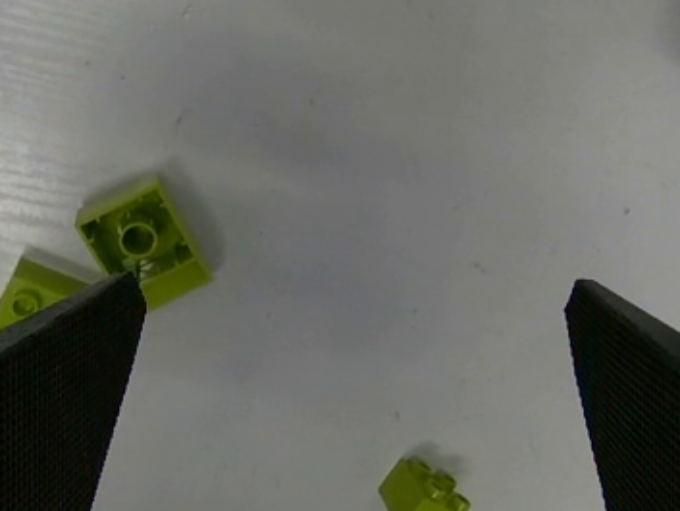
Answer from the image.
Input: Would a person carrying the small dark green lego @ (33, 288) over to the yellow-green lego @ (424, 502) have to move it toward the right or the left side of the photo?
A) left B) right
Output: B)
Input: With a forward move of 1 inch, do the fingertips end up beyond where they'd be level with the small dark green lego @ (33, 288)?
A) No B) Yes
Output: A)
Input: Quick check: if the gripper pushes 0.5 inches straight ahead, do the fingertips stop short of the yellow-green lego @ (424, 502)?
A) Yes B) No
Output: A)
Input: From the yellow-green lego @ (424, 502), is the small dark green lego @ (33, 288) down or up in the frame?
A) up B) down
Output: A)
